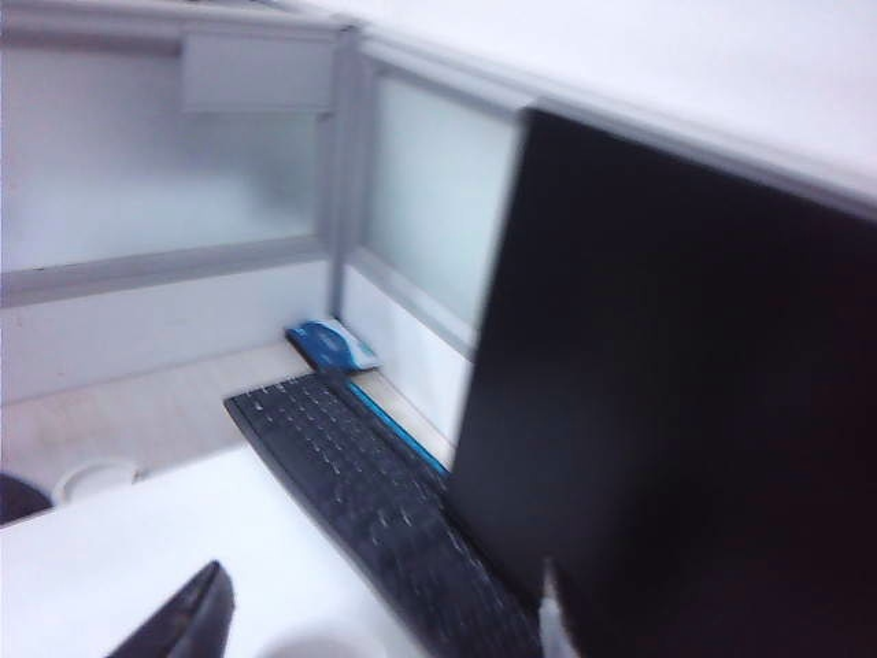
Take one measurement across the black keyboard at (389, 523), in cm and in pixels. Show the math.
Real size ≈ 11.1 cm
Edge pixels: (349, 558), (433, 487)
Apparent size = √((433 − 349)² + (558 − 487)²) = 110 px
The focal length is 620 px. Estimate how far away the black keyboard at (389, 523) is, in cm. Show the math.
Depth = focal length × real size ÷ apparent size = 620 × 11.1 ÷ 110 = 62.6 cm
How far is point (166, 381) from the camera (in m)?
0.84
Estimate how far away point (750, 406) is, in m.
0.29
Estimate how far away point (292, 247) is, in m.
0.91
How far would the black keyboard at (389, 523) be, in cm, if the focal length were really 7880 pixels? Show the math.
Depth = focal length × real size ÷ apparent size = 7880 × 11.1 ÷ 110 = 795.2 cm
